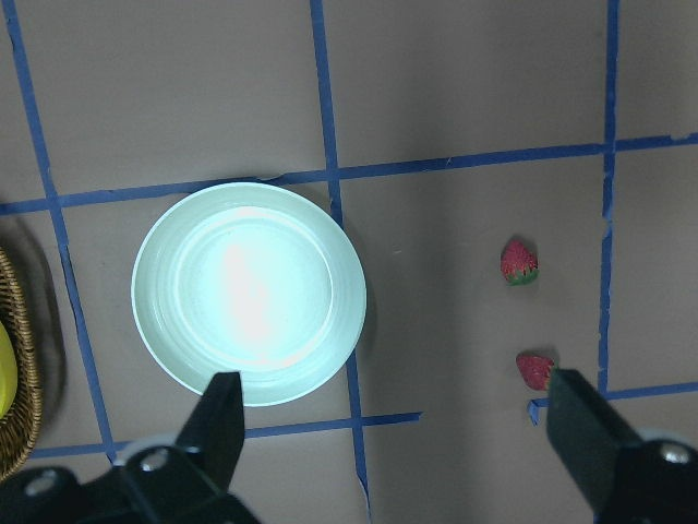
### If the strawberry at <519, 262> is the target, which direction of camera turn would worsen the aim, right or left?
left

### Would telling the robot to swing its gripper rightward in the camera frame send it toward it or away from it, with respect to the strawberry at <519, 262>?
toward it

